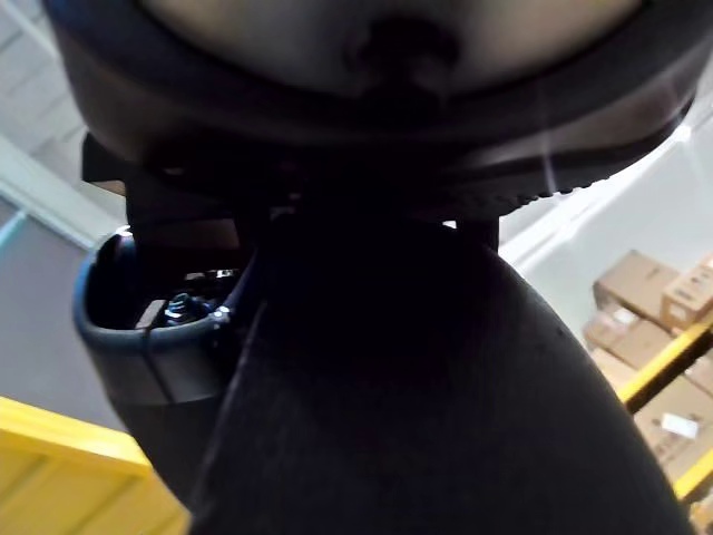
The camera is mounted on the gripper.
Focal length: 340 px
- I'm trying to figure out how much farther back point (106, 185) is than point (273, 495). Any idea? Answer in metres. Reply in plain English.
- Something like 0.035 m.
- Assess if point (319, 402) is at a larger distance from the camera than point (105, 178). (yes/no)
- no
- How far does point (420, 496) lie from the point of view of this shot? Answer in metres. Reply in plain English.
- That's 0.040 m.
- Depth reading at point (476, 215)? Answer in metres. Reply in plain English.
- Approximately 0.072 m.
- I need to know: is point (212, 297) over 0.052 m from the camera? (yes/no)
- yes
